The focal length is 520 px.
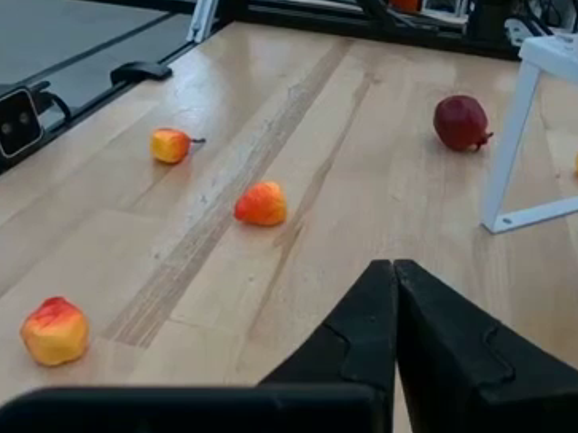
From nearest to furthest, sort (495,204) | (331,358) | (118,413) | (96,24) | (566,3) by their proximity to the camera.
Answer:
(118,413)
(331,358)
(495,204)
(566,3)
(96,24)

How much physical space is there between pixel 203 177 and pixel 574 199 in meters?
0.293

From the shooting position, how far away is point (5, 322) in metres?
0.288

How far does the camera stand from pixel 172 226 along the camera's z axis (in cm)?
35.7

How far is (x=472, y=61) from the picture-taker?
653 millimetres

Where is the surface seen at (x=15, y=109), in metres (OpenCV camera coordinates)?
(-0.206, -0.082, 0.406)

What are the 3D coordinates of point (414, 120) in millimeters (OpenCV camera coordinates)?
(126, -97, 503)

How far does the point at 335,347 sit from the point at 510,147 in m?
0.289

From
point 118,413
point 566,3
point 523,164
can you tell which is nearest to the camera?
point 118,413

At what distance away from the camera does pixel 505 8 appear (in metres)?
0.645

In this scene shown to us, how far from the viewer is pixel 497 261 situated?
0.331m

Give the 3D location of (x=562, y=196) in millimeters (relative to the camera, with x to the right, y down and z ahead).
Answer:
(221, -16, 395)

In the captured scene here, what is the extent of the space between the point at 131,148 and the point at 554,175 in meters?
0.361

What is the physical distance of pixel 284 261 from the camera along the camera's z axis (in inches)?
12.97

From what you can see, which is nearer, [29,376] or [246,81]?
[29,376]

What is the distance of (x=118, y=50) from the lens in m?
3.060

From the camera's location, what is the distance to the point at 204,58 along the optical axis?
62.4 cm

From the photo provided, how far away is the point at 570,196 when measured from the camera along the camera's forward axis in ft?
1.295

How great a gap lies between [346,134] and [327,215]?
0.130 metres

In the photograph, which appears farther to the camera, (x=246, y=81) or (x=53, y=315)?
(x=246, y=81)

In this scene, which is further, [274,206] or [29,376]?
[274,206]

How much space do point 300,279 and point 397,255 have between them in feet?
0.223

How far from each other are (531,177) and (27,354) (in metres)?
0.380
